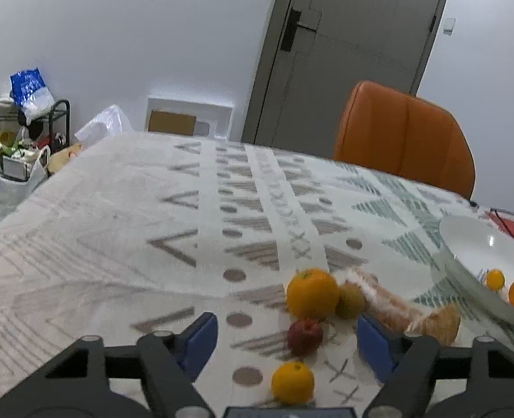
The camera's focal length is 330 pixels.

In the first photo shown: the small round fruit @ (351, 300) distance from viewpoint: 9 in.
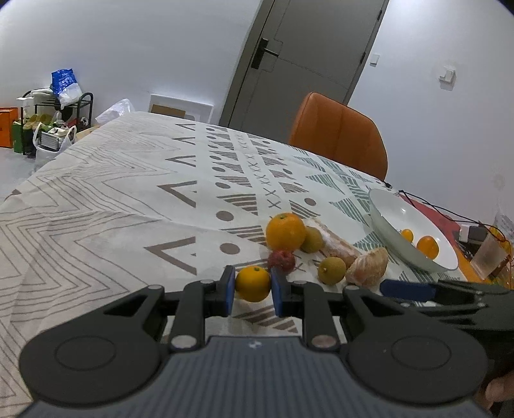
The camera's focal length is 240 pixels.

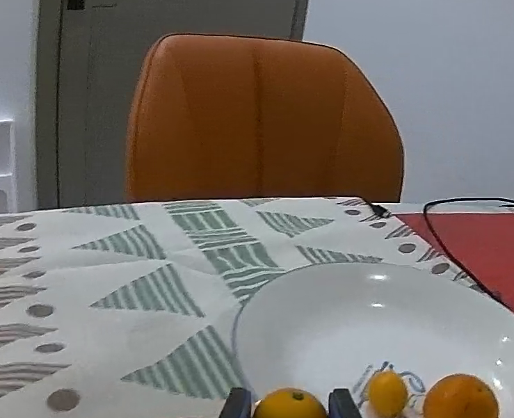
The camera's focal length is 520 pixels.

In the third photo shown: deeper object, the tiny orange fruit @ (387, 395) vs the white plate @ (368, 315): The white plate.
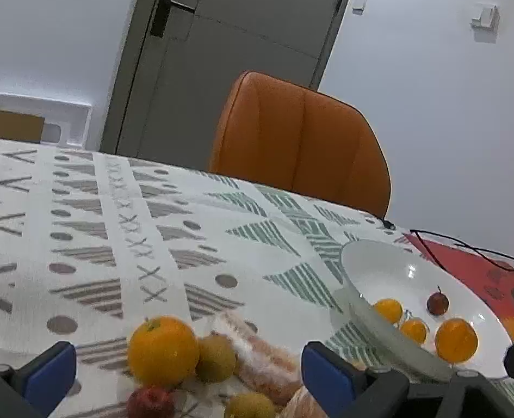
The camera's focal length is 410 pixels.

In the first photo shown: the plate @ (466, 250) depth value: 14 in.
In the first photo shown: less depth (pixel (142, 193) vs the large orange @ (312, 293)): The large orange @ (312, 293).
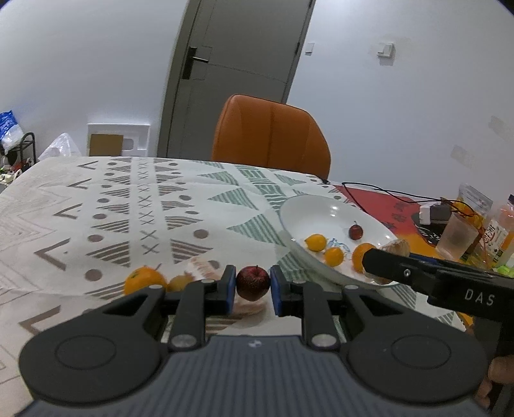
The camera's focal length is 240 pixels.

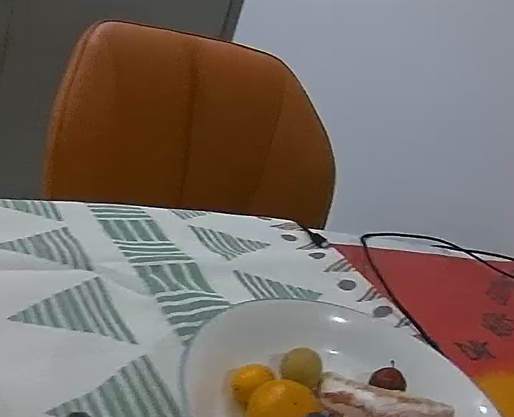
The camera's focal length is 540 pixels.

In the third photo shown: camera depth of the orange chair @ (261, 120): 33 in.
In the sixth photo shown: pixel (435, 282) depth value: 23 in.
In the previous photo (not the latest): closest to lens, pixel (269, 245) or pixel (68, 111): Pixel (269, 245).
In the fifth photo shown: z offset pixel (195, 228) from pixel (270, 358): 9 in.
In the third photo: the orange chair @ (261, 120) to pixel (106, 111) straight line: 37 in.
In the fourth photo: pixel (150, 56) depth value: 61 in.
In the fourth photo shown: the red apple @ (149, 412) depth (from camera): 6 in.
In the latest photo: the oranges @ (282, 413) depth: 10 in.
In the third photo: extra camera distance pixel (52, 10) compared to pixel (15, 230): 39 in.
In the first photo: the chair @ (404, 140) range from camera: 33 in.
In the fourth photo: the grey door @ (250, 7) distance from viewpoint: 63 in.
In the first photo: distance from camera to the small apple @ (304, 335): 8 in.
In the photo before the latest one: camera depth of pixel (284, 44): 56 in.
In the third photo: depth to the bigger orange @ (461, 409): 9 in.
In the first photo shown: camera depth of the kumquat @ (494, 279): 12 in.
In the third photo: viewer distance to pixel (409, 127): 51 in.
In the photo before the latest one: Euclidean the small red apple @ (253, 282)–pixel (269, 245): 7 in.
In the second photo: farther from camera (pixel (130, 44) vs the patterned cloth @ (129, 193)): Pixel (130, 44).
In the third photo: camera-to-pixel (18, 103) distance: 59 in.
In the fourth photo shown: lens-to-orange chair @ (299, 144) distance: 35 in.
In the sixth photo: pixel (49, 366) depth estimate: 10 in.
